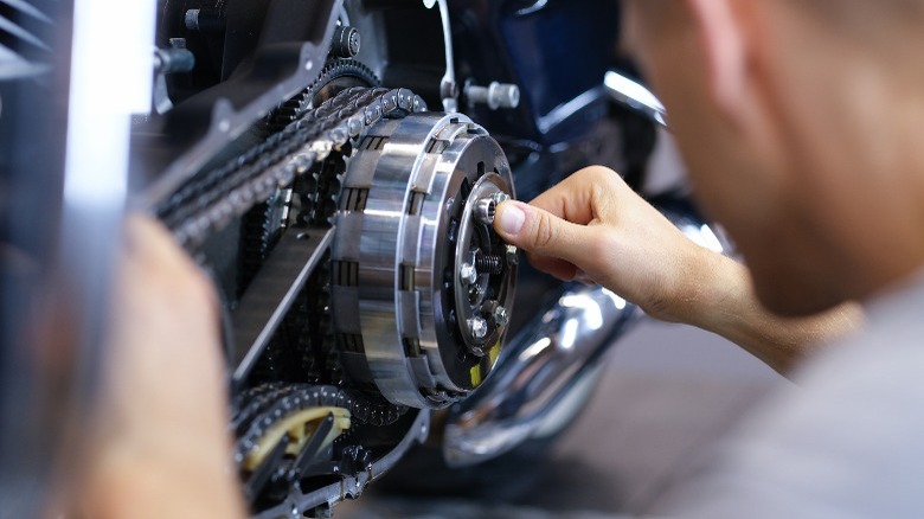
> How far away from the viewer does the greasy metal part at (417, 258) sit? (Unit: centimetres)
85.3
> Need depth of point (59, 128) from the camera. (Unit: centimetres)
74.0
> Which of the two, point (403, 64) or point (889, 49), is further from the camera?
point (403, 64)
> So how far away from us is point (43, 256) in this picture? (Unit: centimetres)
73.4
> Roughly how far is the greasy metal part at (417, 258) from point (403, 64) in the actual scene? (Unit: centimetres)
20.1
